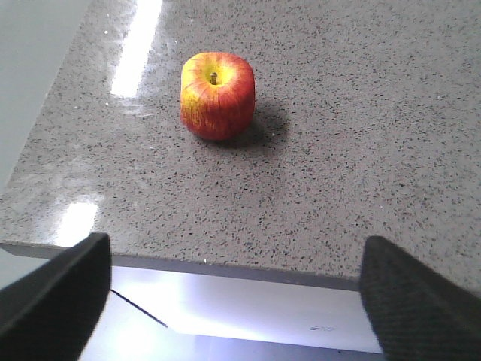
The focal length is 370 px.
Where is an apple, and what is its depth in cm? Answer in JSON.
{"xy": [218, 88], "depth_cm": 29.3}
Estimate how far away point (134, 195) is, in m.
0.315
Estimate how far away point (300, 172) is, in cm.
32.5
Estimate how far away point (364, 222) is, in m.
0.302
